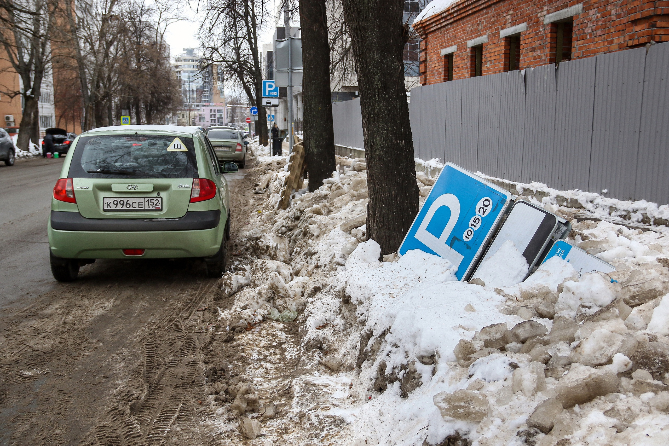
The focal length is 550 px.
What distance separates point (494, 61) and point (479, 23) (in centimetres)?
113

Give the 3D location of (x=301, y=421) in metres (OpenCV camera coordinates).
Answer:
(-0.19, 1.19, 3.29)

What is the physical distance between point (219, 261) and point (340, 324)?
2.31 meters

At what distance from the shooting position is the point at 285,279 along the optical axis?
5.80 m

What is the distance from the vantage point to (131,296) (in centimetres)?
578

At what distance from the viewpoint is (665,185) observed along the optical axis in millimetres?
5785

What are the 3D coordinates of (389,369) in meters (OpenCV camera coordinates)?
(0.33, 0.88, 3.31)

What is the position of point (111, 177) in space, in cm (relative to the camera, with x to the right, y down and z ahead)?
(-238, -49, 589)

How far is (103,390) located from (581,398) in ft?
9.82

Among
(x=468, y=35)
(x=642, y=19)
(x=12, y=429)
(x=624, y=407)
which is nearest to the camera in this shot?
(x=624, y=407)

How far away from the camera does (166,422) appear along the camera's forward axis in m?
3.34

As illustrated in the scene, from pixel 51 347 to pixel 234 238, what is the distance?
14.5ft

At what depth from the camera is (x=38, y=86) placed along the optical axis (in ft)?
116

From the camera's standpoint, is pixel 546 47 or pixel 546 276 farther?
pixel 546 47

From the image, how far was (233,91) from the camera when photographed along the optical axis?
132 feet

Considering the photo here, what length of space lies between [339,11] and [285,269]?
52.6 ft

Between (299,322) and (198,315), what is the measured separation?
1.01 metres

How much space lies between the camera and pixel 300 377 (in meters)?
3.87

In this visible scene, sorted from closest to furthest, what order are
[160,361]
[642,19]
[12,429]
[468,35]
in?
1. [12,429]
2. [160,361]
3. [642,19]
4. [468,35]

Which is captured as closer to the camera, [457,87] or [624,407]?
[624,407]

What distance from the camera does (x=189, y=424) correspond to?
10.8 ft

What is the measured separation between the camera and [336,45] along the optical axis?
2105 centimetres

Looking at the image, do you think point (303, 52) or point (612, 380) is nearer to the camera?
point (612, 380)
